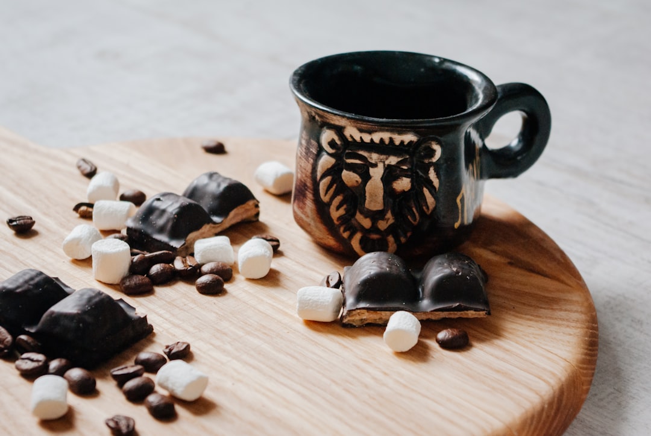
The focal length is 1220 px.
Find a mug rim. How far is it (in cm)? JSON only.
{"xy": [449, 64], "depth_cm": 44.3}
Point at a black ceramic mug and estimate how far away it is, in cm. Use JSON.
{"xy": [404, 149], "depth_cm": 40.6}
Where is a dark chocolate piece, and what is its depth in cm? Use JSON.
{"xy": [413, 290], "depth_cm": 40.2}
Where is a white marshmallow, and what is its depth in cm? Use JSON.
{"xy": [181, 380], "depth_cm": 36.2}
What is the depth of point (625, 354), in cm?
44.2
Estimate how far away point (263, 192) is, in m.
0.49
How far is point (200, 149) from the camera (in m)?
0.52
